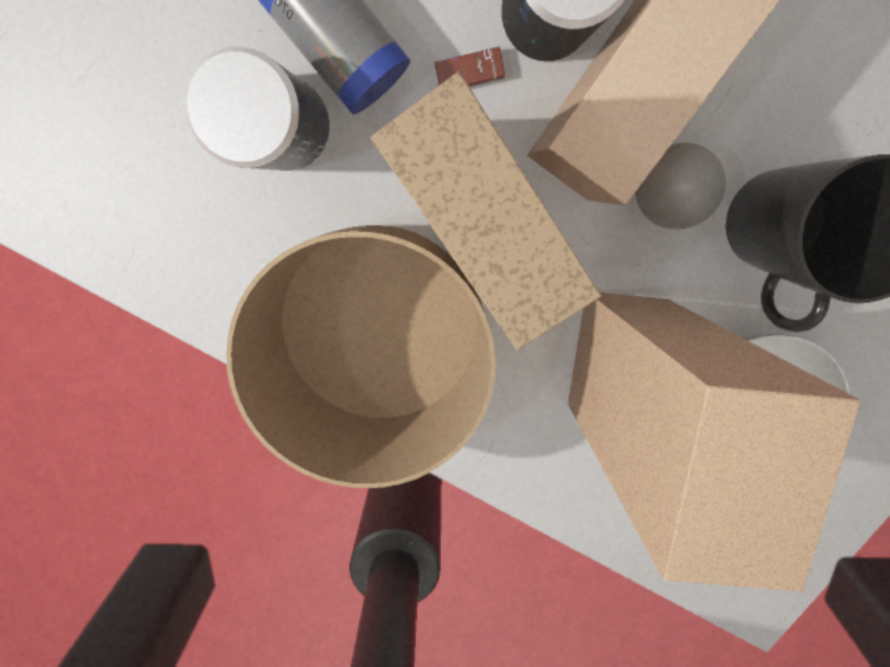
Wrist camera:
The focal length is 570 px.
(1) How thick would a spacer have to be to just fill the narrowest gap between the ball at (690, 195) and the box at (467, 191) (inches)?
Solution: 3 inches
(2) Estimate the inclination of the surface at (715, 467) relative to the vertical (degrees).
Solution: 90 degrees
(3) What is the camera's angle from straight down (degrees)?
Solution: 15 degrees
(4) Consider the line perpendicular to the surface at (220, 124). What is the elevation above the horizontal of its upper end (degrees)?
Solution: 90 degrees
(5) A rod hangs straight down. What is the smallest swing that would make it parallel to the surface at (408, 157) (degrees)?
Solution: 90 degrees
